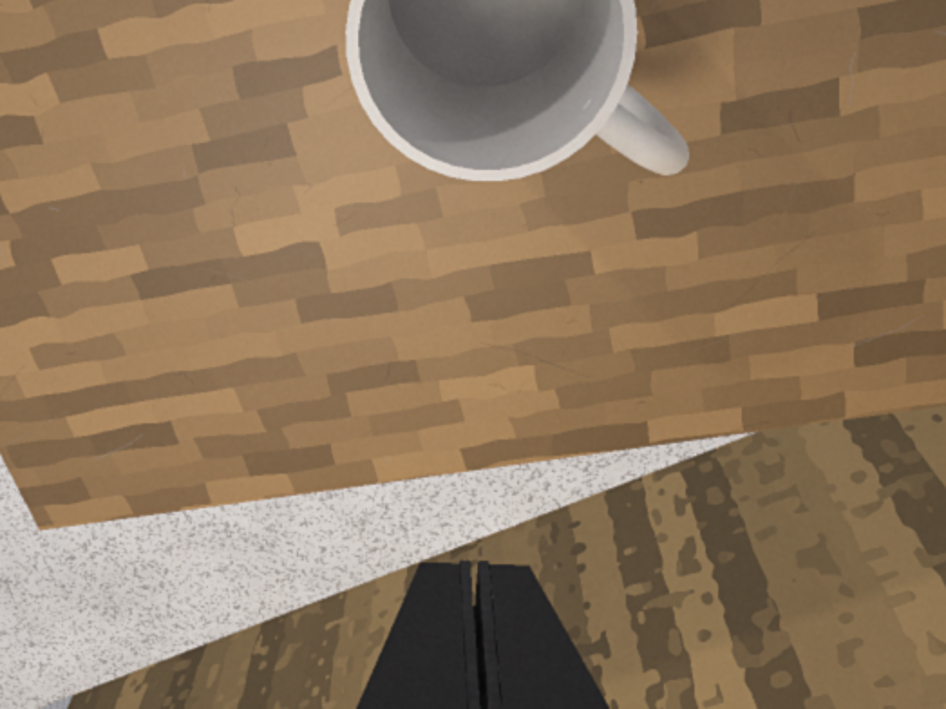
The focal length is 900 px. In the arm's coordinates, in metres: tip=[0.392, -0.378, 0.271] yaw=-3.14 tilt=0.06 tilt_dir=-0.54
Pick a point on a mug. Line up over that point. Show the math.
Mug: pixel (500, 37)
Spot straight below the gripper: (472, 133)
Gap right in the picture: about 0.007 m
Gap up in the picture: about 0.034 m
Picture right, in the arm's axes = (cos(yaw), sin(yaw)) = (cos(-3.14), sin(-3.14)) = (-1.000, -0.002)
Picture up, in the arm's axes = (-sin(yaw), cos(yaw)) = (0.002, -1.000)
Move = gap right * picture right + gap up * picture up = 0.007 * (-1.000, -0.002) + 0.034 * (0.002, -1.000) = (-0.007, -0.034) m
Target = tip + move = (0.392, -0.378) + (-0.007, -0.034) = (0.385, -0.412) m
Length of the move = sqrt((-0.007)^2 + (-0.034)^2) = 0.035 m
Lined up already (within 0.02 m)? 0.035 >= 0.02, so no
